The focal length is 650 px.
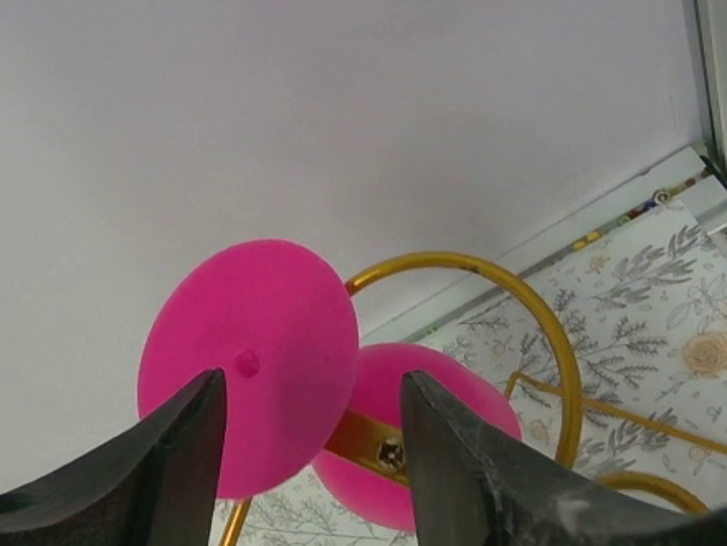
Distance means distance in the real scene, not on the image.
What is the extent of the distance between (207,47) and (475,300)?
0.32 m

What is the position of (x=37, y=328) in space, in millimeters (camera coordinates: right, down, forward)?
(-218, 37, 415)

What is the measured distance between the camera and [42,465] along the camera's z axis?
58.1 cm

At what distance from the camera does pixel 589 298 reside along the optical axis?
19.28 inches

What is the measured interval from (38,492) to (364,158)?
335 mm

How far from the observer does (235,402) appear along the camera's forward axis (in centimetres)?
18.0

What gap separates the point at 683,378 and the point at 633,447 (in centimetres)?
5.6

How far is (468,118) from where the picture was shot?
398 mm

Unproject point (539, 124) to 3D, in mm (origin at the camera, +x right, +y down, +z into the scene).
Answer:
(112, -94, 425)

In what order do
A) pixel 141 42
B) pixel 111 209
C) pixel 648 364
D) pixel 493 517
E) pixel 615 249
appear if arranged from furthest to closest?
pixel 615 249 > pixel 648 364 > pixel 111 209 > pixel 141 42 > pixel 493 517

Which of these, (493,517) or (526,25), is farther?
(526,25)

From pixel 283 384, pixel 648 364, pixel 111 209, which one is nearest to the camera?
pixel 283 384

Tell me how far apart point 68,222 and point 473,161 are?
254 mm

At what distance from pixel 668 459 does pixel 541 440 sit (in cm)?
8.2

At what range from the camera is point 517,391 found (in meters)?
0.49

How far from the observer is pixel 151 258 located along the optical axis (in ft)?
1.31

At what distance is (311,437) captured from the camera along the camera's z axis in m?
0.17

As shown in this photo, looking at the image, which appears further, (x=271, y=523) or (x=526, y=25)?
(x=271, y=523)

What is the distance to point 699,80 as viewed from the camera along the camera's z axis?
1.417ft

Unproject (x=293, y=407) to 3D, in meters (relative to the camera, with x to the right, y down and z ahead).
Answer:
(-0.019, 0.036, 0.171)

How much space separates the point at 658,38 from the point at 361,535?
1.332ft

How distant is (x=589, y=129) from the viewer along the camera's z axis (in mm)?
448

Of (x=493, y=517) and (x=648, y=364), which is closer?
(x=493, y=517)
